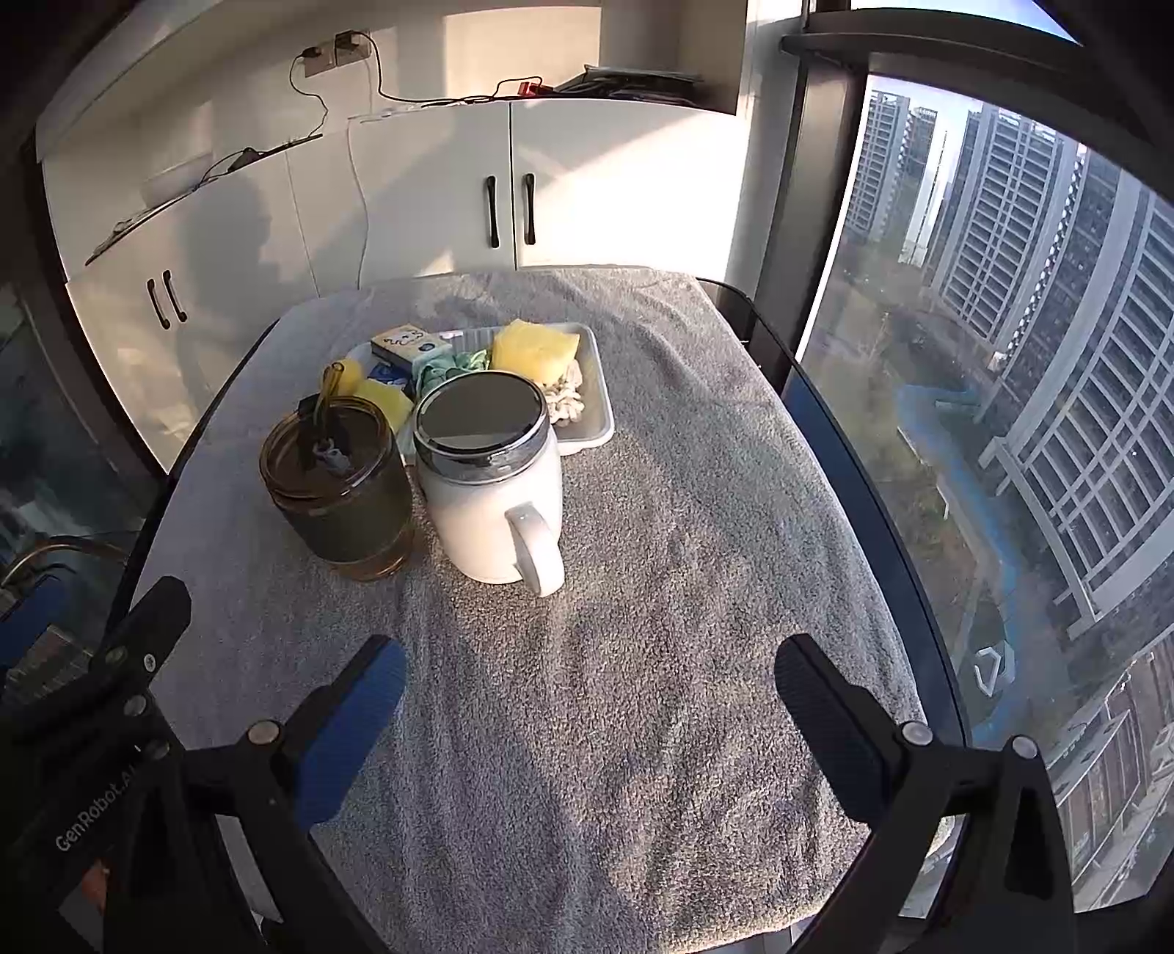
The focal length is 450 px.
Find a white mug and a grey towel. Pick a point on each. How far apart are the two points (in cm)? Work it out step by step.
White mug: at (486, 445), depth ≈ 21.7 cm
Grey towel: at (593, 770), depth ≈ 22.7 cm
Gap across the image ≈ 18.8 cm
Depth gap = 22.7 - 21.7 = 1.0 cm
Straight-line distance = sqrt(gap across the image^2 + depth gap^2) = sqrt(18.8^2 + 1.0^2) = 18.8 cm
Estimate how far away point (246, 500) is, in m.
0.336
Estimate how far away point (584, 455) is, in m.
0.378
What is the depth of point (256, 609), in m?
0.272
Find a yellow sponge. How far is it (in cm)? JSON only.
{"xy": [540, 352], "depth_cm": 37.4}
